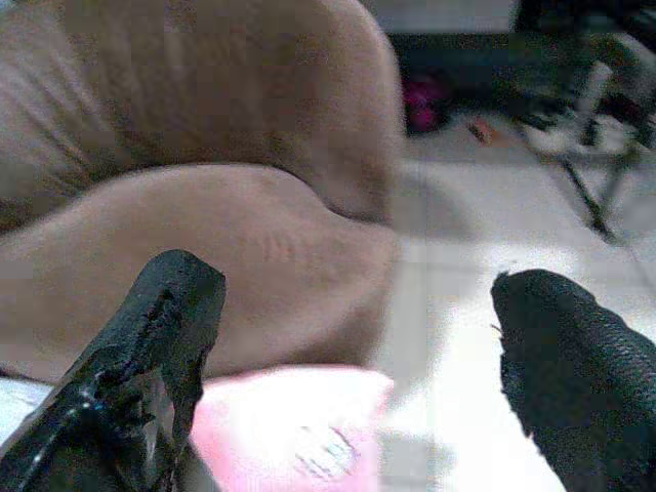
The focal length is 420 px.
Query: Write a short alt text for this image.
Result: Two black gripper fingers in front of a brown padded shape, a pink item and a light tiled floor.
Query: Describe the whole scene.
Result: A large brown object with soft, rounded folds fills the upper left, and a pale pink item with some dark markings sits below it. To the right is a shiny, light tiled floor, with blurry clutter in the dim background, including something bright pink. Two dark, rough-looking gripper fingers reach in from the bottom corners.
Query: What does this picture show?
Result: It shows a blurry close view of a large brown, rounded, cushioned-looking object beside a pale tiled floor, with two dark gripper fingers in the foreground.
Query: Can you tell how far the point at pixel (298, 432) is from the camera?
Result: About 50.7 cm
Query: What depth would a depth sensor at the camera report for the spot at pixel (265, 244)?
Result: About 66.6 cm
